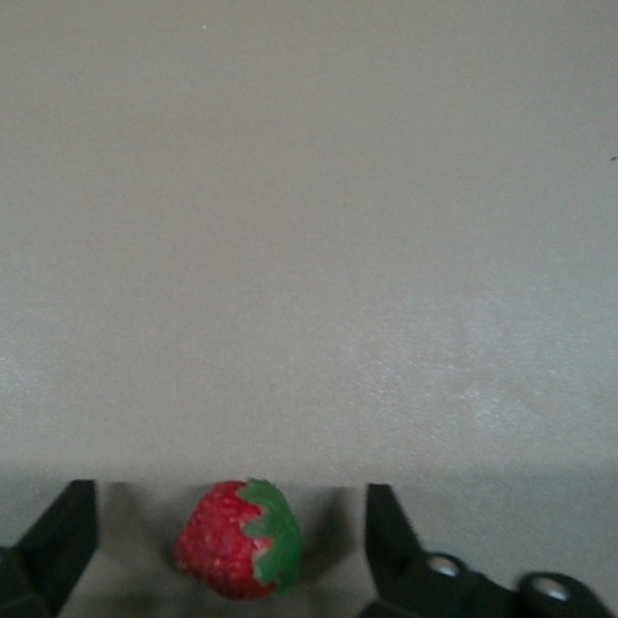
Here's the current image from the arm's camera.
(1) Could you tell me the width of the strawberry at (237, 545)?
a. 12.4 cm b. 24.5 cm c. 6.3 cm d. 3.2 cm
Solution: d
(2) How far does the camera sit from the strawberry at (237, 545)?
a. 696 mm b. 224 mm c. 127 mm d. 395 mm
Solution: c
